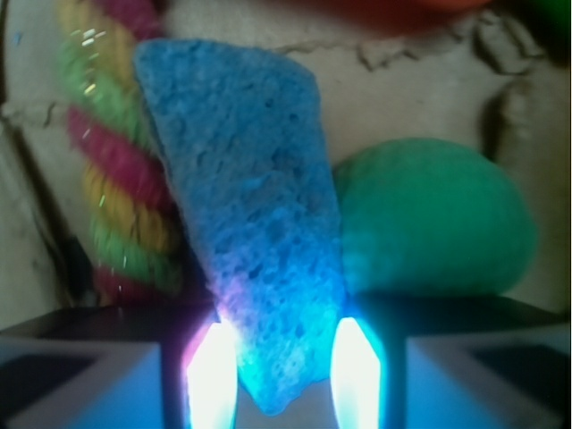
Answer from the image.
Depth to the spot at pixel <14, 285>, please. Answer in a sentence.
The distance between the lens and the spot at pixel <14, 285> is 2.8 in.

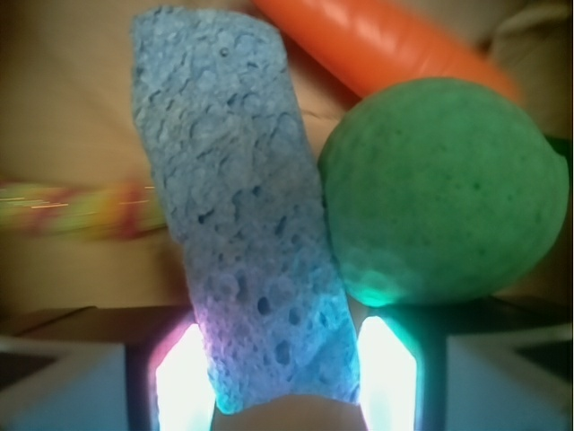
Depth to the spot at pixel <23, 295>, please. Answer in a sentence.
The distance between the lens and the spot at pixel <23, 295> is 4.8 in.

